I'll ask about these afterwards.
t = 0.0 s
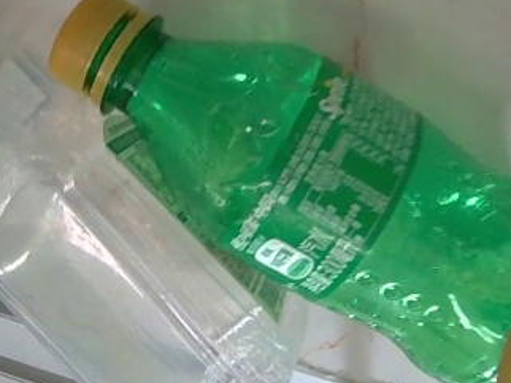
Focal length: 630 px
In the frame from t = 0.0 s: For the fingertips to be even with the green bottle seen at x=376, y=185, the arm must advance 2.3 in.
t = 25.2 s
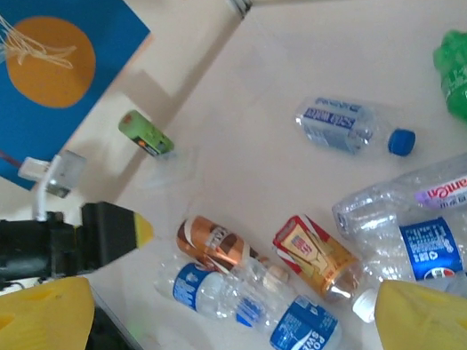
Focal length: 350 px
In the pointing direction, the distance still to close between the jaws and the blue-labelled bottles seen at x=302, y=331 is 6.4 in.
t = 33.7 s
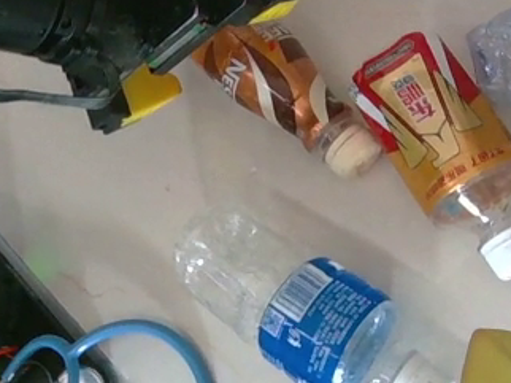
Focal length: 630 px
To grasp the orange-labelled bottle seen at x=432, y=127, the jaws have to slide right.
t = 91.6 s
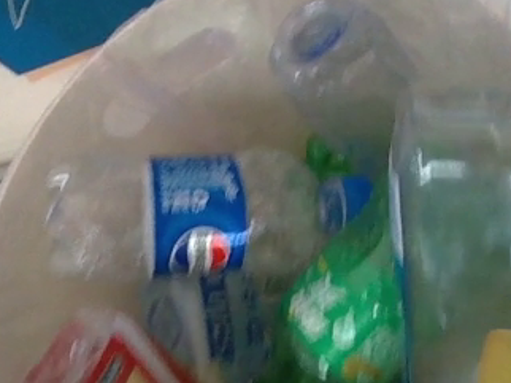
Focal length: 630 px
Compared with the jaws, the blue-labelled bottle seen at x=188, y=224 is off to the left.
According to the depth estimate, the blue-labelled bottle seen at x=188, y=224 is 10.6 in from the camera.
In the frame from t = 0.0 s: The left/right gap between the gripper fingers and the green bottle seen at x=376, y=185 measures 1.4 in right.
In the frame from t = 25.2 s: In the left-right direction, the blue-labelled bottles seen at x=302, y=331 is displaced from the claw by 2.7 in right.
